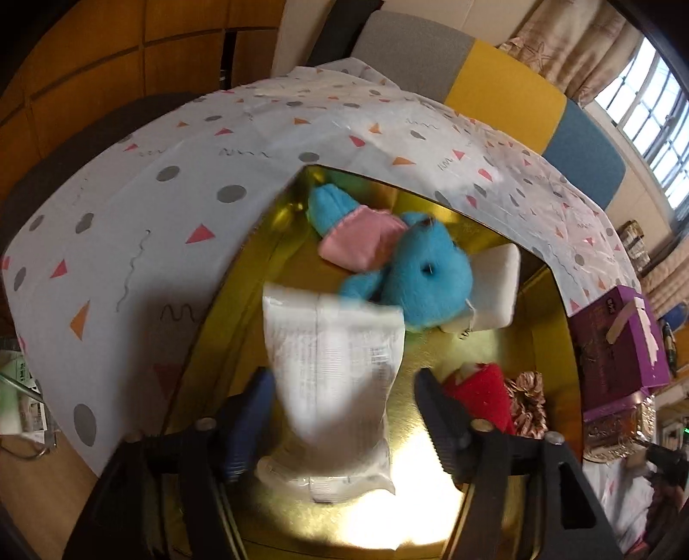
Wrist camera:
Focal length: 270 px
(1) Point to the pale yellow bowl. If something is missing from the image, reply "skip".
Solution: skip
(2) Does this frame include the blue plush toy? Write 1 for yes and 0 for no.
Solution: 1
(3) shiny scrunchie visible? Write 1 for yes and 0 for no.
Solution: 1
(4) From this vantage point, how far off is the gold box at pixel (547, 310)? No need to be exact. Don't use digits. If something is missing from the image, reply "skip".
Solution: twenty-two centimetres
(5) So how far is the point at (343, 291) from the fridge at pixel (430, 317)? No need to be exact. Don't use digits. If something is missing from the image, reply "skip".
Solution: skip
